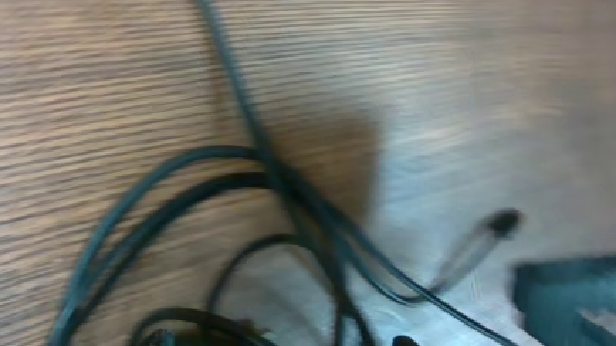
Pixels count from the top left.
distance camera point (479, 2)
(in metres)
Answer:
0.25 metres
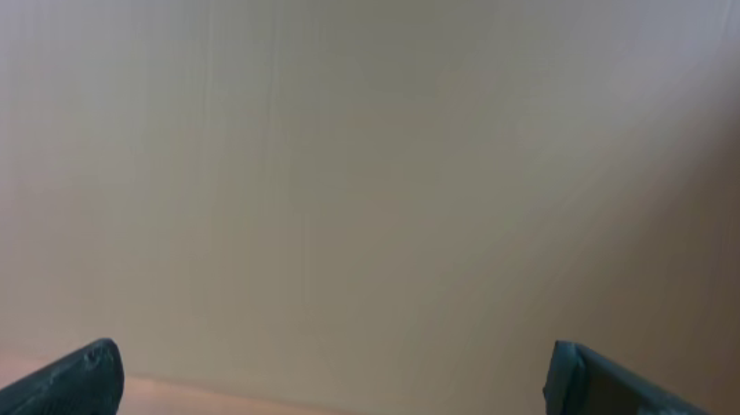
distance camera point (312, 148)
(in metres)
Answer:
0.61 metres
